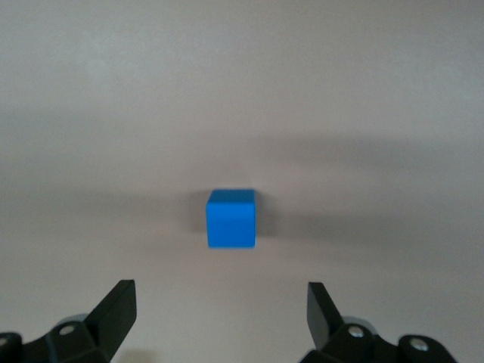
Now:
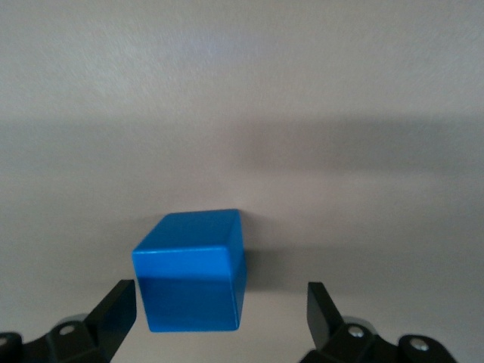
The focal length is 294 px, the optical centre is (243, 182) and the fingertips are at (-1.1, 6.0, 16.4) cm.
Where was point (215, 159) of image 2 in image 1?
[243, 157]
